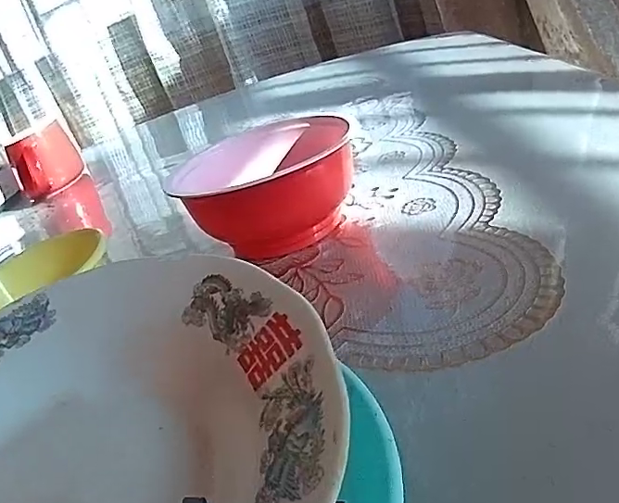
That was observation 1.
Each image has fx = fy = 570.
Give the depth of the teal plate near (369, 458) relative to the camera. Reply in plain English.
Its depth is about 159 millimetres.

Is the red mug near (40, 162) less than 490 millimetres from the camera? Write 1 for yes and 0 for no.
0

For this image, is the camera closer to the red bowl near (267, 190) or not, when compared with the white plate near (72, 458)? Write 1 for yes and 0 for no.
0

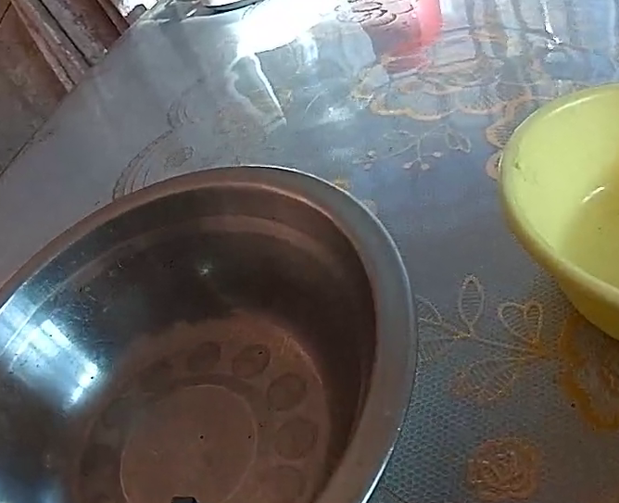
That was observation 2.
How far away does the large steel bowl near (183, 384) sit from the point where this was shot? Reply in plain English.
The camera is 188 millimetres from the large steel bowl near (183, 384).

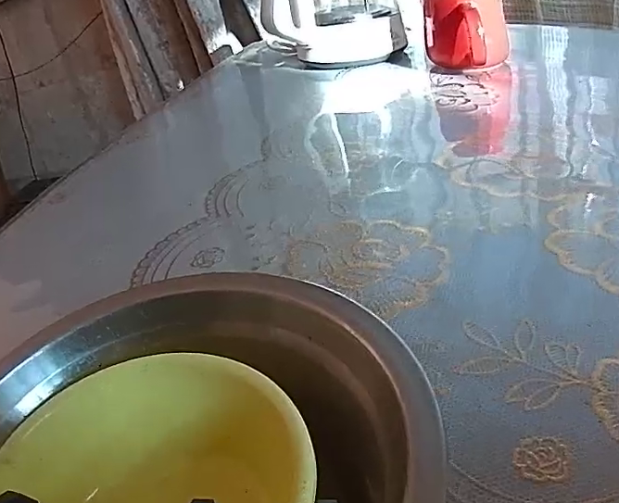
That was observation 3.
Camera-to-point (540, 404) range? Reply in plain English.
About 202 millimetres from the camera.

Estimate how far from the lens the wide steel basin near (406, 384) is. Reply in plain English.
Roughly 153 millimetres from the viewpoint.

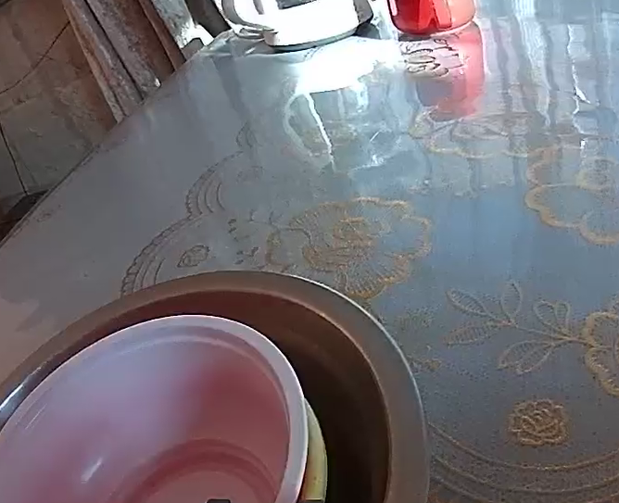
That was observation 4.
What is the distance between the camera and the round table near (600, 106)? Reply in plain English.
355 millimetres from the camera.

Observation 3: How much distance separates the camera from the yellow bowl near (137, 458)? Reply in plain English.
I'd say 188 millimetres.

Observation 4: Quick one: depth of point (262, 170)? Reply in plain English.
Roughly 403 millimetres from the viewpoint.

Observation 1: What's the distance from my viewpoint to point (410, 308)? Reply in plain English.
Estimated at 243 millimetres.

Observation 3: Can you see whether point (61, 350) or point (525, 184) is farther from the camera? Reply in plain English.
Point (525, 184) is more distant.

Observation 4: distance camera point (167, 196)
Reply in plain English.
Somewhere near 421 millimetres.

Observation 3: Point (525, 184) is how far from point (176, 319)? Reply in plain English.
That's roughly 242 millimetres.

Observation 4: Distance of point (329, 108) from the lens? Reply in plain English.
463 millimetres or so.

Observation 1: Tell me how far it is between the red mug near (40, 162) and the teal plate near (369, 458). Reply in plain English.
Approximately 631 millimetres.

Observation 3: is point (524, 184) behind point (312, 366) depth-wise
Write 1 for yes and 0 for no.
1

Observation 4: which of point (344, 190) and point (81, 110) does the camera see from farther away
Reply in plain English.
Point (81, 110) is deeper.

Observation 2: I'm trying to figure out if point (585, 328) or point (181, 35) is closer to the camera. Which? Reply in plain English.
Should be point (585, 328).

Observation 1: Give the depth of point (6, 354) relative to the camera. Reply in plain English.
Close to 211 millimetres.

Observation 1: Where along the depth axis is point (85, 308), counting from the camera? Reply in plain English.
About 214 millimetres from the camera.

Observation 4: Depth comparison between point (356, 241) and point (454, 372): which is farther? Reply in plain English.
Point (356, 241) is the more distant one.

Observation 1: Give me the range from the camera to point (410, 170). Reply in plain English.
It's roughly 380 millimetres from the lens.

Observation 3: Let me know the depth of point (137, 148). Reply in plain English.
Looks like 549 millimetres.

